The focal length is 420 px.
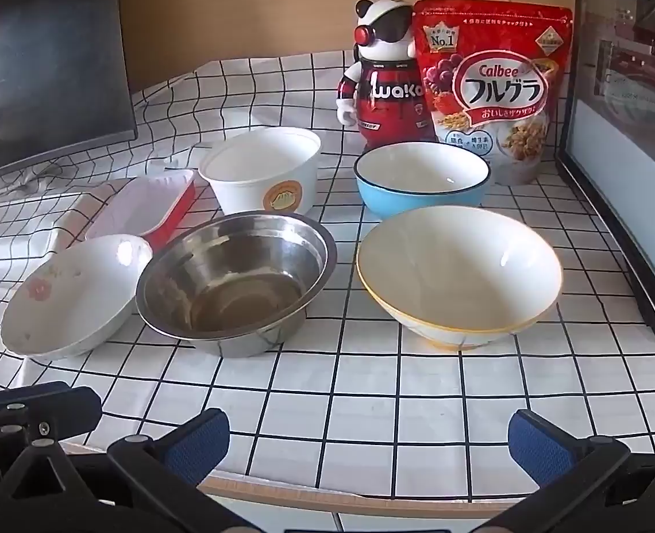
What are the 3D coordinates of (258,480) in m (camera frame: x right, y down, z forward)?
(-0.047, 0.137, 0.251)

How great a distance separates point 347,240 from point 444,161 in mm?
145

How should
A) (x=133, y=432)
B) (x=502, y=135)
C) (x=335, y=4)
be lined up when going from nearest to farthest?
(x=133, y=432), (x=502, y=135), (x=335, y=4)

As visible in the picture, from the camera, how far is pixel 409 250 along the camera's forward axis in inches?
13.97

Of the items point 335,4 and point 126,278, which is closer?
point 126,278

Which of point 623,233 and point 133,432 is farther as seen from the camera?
point 623,233

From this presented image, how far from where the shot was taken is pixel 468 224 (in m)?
0.358

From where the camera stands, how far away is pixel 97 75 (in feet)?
1.789

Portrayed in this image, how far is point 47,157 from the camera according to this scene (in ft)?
2.066

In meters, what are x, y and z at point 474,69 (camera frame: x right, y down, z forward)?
(0.178, -0.252, 0.479)

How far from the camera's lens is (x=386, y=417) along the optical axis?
0.281 metres

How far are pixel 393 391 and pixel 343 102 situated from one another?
0.390 meters

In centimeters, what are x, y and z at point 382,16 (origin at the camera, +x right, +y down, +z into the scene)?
(5.9, -30.7, 46.0)

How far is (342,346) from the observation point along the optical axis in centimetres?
33.9

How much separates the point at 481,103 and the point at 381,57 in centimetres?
13.7

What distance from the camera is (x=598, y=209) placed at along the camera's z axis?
16.67 inches

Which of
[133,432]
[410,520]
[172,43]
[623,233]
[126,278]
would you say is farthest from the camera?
[172,43]

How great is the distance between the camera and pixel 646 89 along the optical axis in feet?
1.037

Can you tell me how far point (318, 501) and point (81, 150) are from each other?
65.2 centimetres

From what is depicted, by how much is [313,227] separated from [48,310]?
31.5 centimetres

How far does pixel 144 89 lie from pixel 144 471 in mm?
708

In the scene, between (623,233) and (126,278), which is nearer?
(623,233)

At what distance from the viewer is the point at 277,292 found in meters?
0.398
